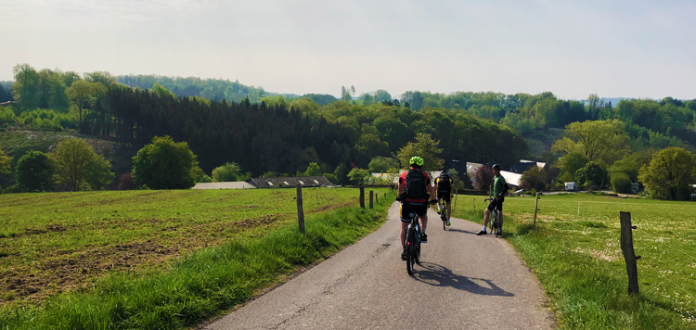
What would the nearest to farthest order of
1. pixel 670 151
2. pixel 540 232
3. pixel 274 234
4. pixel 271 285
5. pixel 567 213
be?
pixel 271 285, pixel 274 234, pixel 540 232, pixel 567 213, pixel 670 151

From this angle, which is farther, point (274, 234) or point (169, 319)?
point (274, 234)

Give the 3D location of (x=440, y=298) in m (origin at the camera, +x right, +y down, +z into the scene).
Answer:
(1.58, 2.29, 7.25)

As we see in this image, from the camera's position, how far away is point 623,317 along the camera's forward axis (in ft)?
18.8

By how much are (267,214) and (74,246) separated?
15.7 m

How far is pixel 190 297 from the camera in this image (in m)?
6.73

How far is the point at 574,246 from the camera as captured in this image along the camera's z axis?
44.7ft

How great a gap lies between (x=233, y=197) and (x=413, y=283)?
53.2m

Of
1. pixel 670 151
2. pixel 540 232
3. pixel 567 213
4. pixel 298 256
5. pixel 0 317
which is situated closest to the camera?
pixel 0 317

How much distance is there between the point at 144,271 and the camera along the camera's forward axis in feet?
37.1

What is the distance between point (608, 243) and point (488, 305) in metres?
10.8

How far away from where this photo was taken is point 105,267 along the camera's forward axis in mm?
12766

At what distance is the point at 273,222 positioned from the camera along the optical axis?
2566 cm

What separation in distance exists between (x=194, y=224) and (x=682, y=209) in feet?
153

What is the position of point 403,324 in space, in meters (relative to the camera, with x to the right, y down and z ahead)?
(0.78, 2.25, 5.98)

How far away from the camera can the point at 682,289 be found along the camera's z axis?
26.5 ft

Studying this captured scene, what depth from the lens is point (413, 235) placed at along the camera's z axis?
930 cm

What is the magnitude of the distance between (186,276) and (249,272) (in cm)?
130

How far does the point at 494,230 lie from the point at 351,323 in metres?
12.2

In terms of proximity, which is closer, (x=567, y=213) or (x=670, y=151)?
(x=567, y=213)

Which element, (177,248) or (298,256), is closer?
(298,256)

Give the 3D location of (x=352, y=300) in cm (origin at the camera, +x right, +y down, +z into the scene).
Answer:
(7, 227, 710)

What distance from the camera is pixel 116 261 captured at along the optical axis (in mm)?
13812
